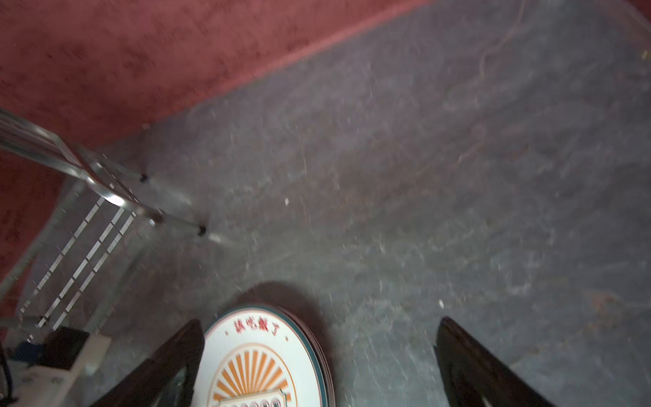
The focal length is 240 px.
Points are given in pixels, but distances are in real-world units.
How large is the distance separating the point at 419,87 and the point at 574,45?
0.587 feet

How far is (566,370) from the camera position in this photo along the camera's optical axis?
0.22 m

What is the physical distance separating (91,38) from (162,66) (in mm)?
111

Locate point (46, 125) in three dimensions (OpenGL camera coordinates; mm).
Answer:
(-699, 182, -566)

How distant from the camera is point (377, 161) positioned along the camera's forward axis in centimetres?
33.8

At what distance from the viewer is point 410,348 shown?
256 millimetres

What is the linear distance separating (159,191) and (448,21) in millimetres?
592

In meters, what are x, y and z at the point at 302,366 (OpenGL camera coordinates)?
(-0.025, -0.158, -0.250)

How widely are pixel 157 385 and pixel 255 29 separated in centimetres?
51.5

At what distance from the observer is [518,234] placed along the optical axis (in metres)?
0.26

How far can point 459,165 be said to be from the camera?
0.30 m

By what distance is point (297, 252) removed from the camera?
0.33m

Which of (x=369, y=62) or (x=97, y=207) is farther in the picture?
(x=97, y=207)

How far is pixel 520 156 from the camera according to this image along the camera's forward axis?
11.19 inches

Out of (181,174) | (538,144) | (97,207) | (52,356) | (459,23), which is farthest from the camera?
(97,207)

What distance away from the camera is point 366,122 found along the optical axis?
0.37 meters

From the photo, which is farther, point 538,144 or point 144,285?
point 144,285

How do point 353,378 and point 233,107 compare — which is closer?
point 353,378

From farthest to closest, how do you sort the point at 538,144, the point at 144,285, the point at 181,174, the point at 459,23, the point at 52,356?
the point at 181,174 → the point at 144,285 → the point at 459,23 → the point at 538,144 → the point at 52,356

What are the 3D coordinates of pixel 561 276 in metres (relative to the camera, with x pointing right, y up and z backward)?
(0.224, -0.065, -0.238)

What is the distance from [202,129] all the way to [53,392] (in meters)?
0.42

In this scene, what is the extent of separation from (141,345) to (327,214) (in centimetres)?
34.5

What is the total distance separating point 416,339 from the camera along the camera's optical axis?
257mm
